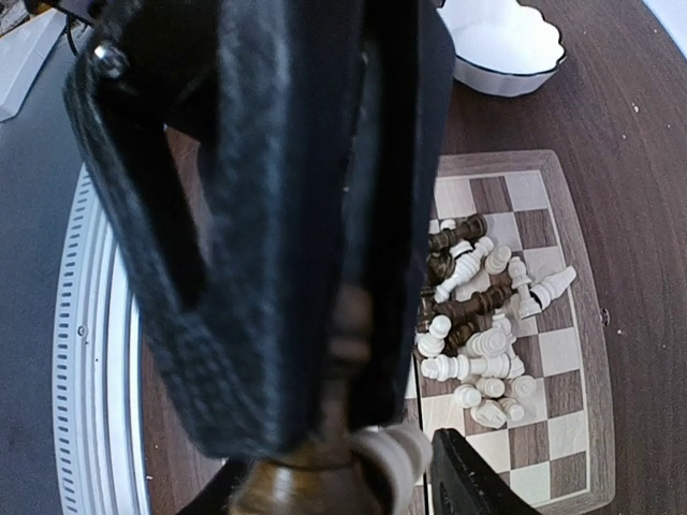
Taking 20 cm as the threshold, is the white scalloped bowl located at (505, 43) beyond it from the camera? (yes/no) Yes.
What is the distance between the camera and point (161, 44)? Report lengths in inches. Looks like 2 in.
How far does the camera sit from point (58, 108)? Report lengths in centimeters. Around 41 cm.
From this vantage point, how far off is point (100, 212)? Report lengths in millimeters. Its depth is about 333 mm.
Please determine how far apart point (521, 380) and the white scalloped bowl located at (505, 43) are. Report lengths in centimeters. 33 cm or so.
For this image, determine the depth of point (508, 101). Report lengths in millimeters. Depth: 312 mm.
